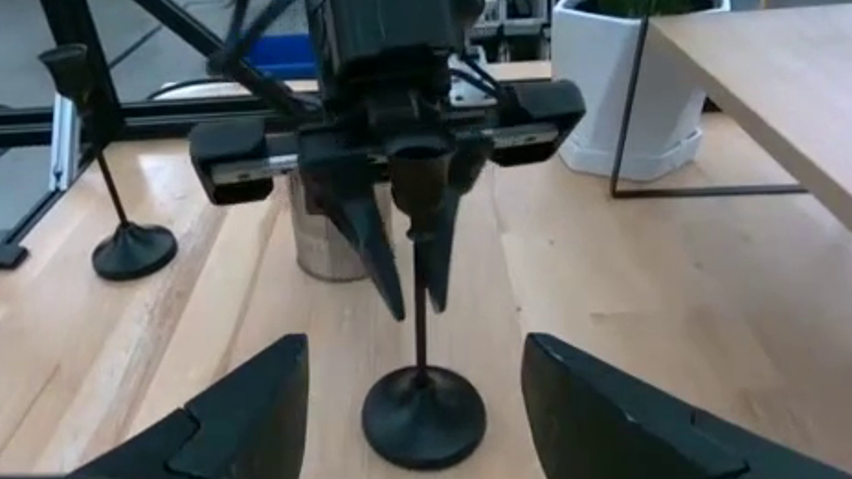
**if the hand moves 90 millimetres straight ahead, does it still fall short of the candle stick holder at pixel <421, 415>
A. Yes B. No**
A. Yes

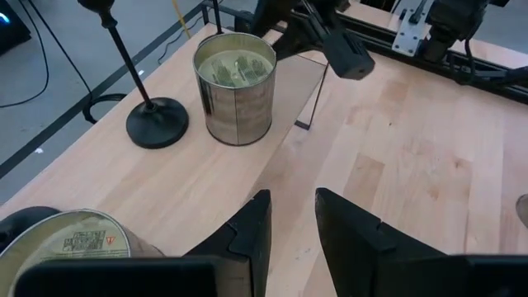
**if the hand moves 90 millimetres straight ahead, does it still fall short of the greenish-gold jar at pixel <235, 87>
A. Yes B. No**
A. Yes

